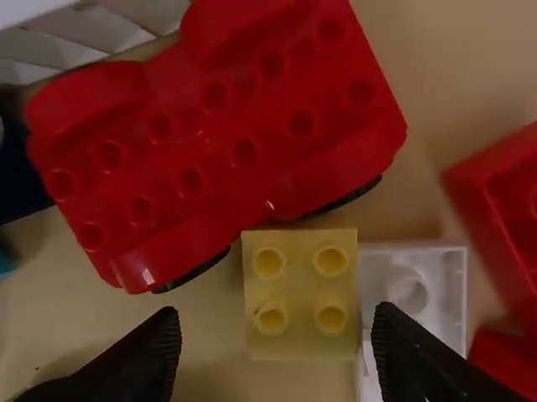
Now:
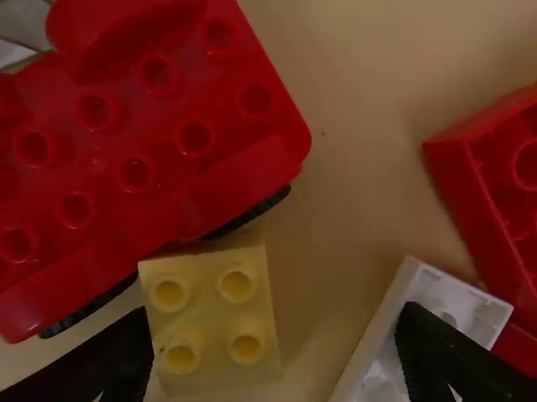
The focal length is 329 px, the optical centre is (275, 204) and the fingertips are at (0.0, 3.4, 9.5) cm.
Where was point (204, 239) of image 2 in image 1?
[294, 218]
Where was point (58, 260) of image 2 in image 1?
[171, 226]
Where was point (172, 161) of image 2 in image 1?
[279, 143]
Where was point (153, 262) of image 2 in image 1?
[256, 233]
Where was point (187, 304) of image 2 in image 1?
[283, 274]
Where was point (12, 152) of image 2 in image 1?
[138, 130]
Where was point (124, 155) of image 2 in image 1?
[237, 136]
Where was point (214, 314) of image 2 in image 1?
[304, 286]
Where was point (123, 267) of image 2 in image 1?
[224, 238]
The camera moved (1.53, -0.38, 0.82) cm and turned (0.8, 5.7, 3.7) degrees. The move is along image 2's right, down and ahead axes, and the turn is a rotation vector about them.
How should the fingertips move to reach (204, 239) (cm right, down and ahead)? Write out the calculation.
Match in image 1: (294, 218)
Lens distortion: small
Without the rotation = (294, 218) rotated by (-0.8, -5.7, -3.7) degrees = (262, 222)
Disparity in x = 262 - 204 = 58 px
Pixels from centre = 262 - 275 = -13 px
Depth = (focal length * move right - pixels from centre * move ahead) / disparity = (329 * 1.53 - (-13) * 0.82) / 58 = (503.37 - (-10.66)) / 58 = 514.03 / 58 = 8.9 cm
Right of the camera = (x - centre x) * depth / focal length = (204 - 275) * 8.9 / 329 = -1.9 cm
Down from the camera = (y - centre y) * depth / focal length = (239 - 204) * 8.9 / 329 = 0.9 cm
Offset = (right, down, depth) - fingertips = (-1.9, 0.9, 8.9) - (0.0, 3.4, 9.5) = (-1.9, -2.5, -0.6) cm
Between the fingers? no
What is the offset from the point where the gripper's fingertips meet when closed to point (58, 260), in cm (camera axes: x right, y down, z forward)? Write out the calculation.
Match in image 1: (171, 226)
Lens distortion: small
Without the rotation = (171, 226) rotated by (-0.8, -5.7, -3.7) degrees = (135, 240)
Disparity in x = 135 - 58 = 77 px
Pixels from centre = 135 - 275 = -140 px
Depth = (focal length * move right - pixels from centre * move ahead) / disparity = (329 * 1.53 - (-140) * 0.82) / 77 = (503.37 - (-114.8)) / 77 = 618.17 / 77 = 8.0 cm
Right of the camera = (x - centre x) * depth / focal length = (58 - 275) * 8.0 / 329 = -5.3 cm
Down from the camera = (y - centre y) * depth / focal length = (260 - 204) * 8.0 / 329 = 1.4 cm
Offset = (right, down, depth) - fingertips = (-5.3, 1.4, 8.0) - (0.0, 3.4, 9.5) = (-5.3, -2.0, -1.5) cm
Between the fingers? no
